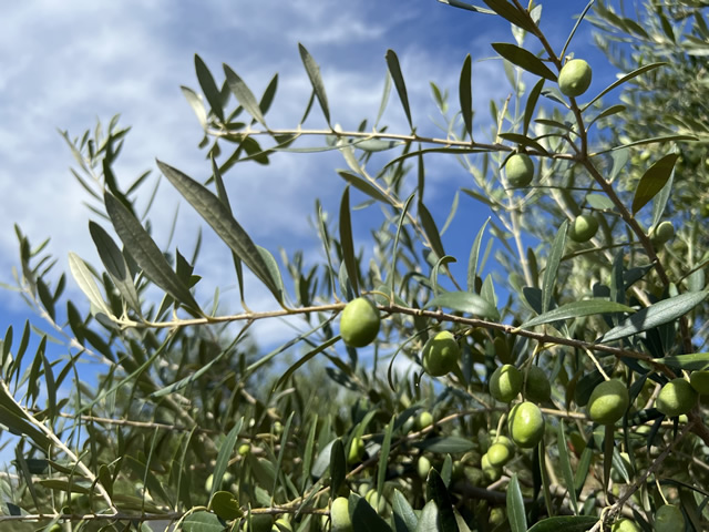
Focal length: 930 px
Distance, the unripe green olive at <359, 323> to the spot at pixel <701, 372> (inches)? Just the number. 5.8
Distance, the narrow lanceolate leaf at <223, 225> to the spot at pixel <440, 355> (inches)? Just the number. 4.4
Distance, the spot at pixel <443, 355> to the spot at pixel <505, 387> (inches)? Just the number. 1.2
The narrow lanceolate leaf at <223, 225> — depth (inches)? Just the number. 14.2
